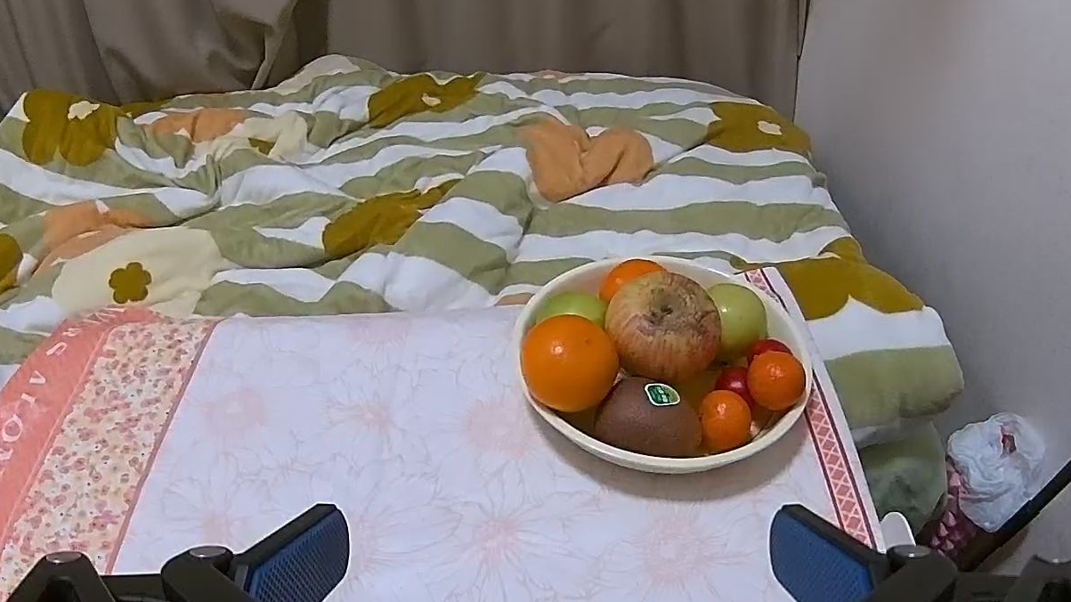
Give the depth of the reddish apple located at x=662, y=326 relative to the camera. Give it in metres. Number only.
0.389
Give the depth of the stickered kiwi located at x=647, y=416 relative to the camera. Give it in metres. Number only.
0.378
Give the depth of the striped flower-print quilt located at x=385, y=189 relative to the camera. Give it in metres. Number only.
1.003
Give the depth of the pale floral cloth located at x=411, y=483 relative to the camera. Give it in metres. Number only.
0.395
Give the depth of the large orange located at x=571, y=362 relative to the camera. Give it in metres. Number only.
0.380
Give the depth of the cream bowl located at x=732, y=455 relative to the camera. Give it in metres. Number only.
0.366
